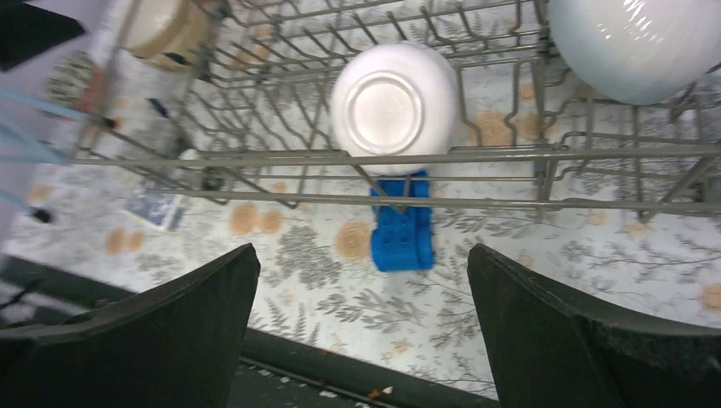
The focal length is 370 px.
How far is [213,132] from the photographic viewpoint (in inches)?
19.38

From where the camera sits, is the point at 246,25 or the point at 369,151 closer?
the point at 369,151

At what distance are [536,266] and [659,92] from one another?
0.151 m

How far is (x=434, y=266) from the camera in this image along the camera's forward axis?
1.109ft

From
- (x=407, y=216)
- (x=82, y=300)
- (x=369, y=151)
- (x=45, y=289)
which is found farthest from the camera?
(x=45, y=289)

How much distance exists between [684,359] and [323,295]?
33.8 centimetres

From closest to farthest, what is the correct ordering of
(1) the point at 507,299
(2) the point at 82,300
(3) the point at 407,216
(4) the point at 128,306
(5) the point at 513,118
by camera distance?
(4) the point at 128,306 < (1) the point at 507,299 < (3) the point at 407,216 < (5) the point at 513,118 < (2) the point at 82,300

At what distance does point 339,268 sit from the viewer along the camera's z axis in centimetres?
37.2

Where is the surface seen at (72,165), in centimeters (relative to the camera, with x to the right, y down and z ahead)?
(-47.5, -7.0, 59.3)

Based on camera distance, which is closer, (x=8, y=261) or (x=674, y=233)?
(x=674, y=233)

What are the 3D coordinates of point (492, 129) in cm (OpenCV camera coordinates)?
(12.5, -7.6, 35.6)

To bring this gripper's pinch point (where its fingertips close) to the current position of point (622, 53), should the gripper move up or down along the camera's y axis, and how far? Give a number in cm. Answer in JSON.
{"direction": "up", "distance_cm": 10.9}

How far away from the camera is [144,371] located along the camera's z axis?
7.4cm

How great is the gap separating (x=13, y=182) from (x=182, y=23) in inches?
17.88

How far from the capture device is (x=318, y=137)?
1.410 feet

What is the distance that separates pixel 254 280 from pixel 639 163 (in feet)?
1.053

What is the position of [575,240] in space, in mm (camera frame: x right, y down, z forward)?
(175, 27, 302)

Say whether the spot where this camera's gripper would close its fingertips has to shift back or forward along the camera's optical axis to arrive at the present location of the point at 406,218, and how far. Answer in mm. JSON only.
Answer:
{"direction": "forward", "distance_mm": 171}

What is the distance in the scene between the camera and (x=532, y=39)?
36.9cm

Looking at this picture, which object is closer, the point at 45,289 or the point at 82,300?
the point at 82,300

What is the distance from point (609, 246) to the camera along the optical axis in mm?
293

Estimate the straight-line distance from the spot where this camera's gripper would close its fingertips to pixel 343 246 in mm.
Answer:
230

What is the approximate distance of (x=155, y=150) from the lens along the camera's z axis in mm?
526

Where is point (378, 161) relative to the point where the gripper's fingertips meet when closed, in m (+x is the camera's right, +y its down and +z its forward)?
(0.011, -0.052, 0.115)

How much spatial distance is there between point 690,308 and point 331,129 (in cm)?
35.8

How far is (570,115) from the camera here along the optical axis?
0.333 metres

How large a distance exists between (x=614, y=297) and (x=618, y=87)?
0.158 meters
